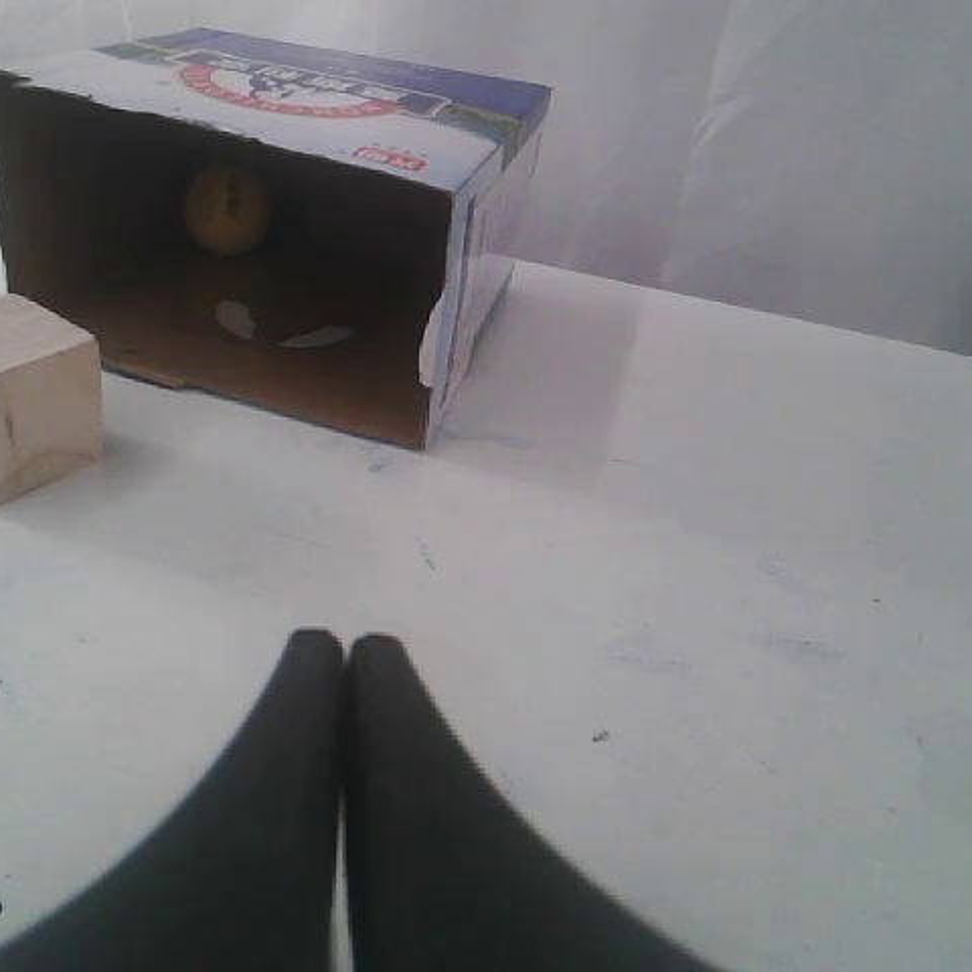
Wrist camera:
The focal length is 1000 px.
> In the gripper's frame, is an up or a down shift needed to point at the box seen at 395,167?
Up
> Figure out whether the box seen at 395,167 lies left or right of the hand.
Right
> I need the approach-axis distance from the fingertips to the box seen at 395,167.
Roughly 13.7 inches
